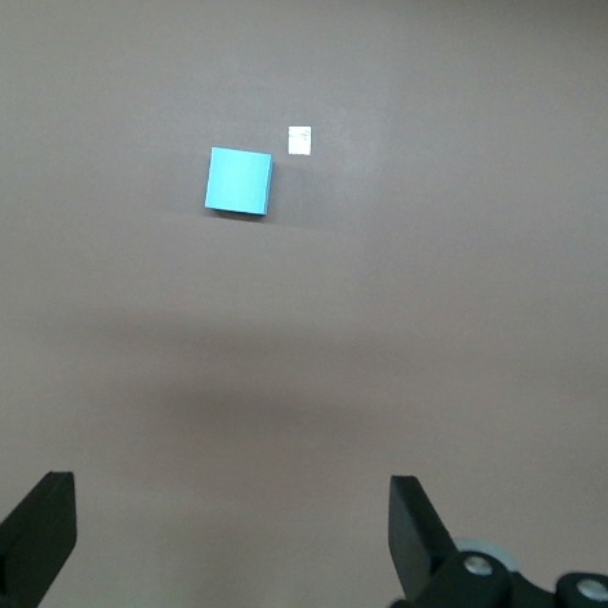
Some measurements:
would the blue block be more than 16 cm across
No.
Distance between the small white tag @ column 299, row 134 and the blue block @ column 238, row 187 please
Between the small white tag @ column 299, row 134 and the blue block @ column 238, row 187, the distance is 8.9 cm.
